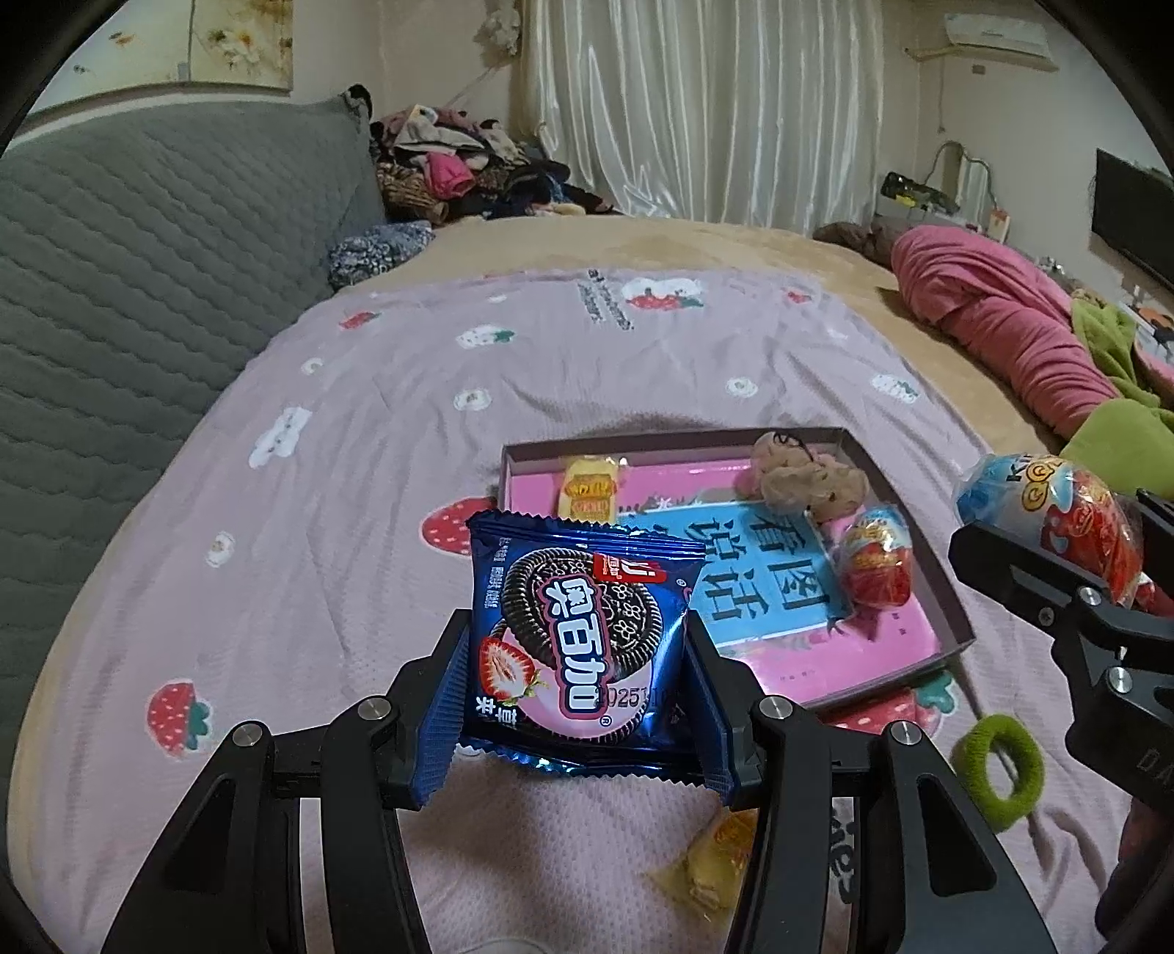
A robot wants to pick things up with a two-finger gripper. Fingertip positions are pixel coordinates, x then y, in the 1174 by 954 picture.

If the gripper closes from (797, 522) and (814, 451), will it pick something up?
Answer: Yes

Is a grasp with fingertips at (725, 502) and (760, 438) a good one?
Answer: No

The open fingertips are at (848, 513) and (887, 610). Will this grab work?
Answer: No

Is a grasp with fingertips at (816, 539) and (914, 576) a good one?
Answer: Yes

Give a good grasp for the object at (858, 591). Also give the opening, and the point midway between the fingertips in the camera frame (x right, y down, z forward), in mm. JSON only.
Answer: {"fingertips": [[820, 565], [914, 571]], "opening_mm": 83, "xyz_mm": [198, 45, 262]}

